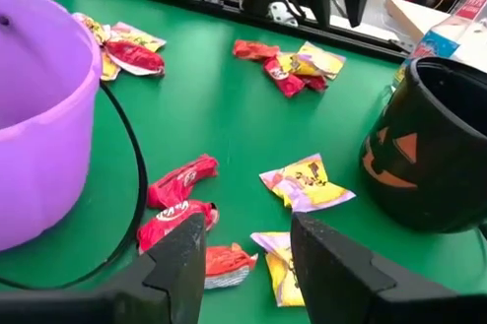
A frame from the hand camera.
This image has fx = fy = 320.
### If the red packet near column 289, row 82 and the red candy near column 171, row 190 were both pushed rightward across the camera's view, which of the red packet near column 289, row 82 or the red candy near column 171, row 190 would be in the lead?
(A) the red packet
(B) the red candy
(A) the red packet

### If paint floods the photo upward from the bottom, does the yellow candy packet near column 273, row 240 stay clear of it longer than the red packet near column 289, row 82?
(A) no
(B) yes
(A) no

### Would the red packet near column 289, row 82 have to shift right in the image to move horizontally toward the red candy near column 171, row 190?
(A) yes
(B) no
(B) no

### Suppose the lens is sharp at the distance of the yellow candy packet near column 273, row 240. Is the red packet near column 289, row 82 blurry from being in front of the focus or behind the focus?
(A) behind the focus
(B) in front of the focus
(A) behind the focus

